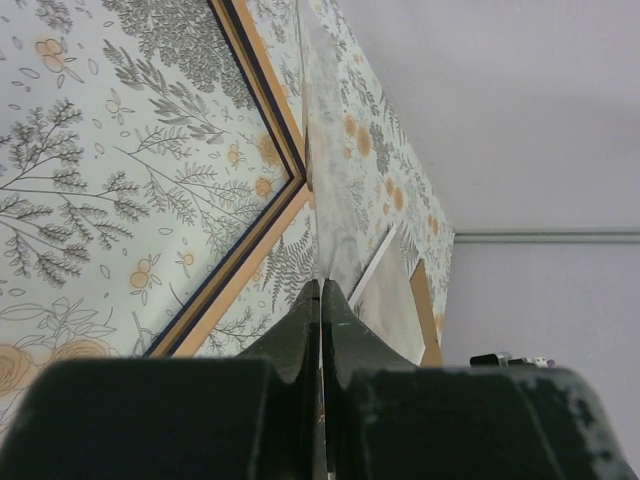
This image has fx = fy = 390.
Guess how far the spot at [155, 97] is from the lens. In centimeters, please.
27.3 cm

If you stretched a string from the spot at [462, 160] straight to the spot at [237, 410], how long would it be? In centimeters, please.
77.8 cm

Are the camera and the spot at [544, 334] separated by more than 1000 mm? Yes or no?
No

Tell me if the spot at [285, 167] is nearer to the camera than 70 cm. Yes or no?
Yes

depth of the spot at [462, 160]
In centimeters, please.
74.4 cm

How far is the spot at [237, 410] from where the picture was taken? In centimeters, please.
3.2 cm

